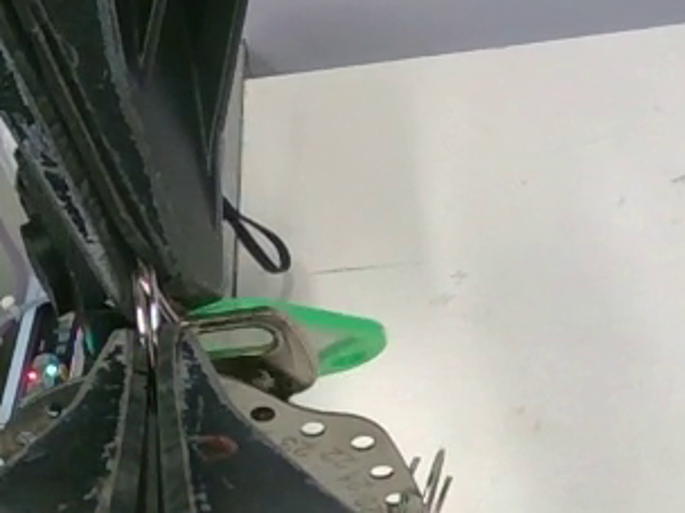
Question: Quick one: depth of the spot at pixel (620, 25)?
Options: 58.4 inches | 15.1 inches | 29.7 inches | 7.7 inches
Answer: 29.7 inches

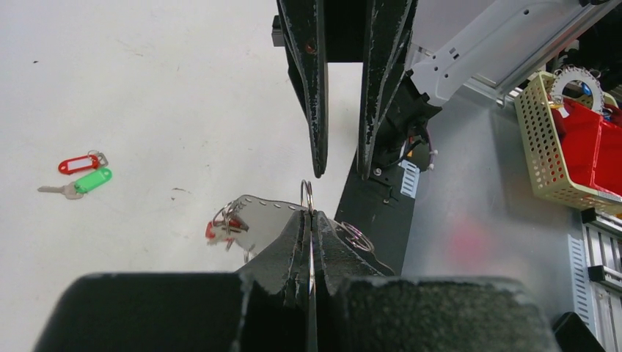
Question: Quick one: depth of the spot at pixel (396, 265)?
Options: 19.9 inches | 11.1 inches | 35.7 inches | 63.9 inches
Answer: 19.9 inches

